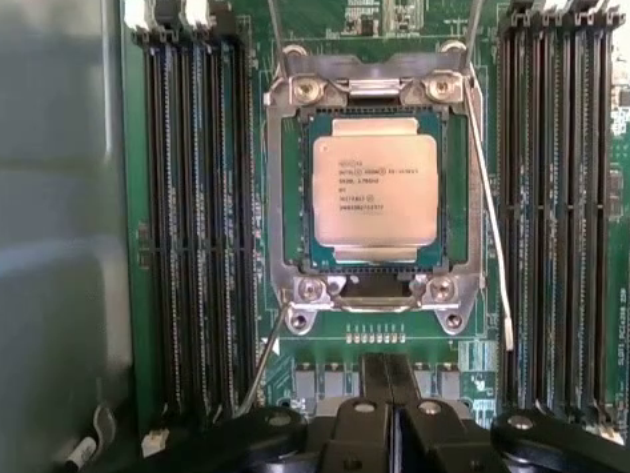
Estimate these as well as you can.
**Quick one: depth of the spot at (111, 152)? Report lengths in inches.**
7.3 in

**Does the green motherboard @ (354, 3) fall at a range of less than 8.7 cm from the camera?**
nope

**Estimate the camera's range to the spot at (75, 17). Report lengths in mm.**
166 mm

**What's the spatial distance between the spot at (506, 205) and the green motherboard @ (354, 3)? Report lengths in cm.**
8.8 cm

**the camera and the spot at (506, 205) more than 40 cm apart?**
nope

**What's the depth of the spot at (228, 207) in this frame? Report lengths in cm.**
18.9 cm

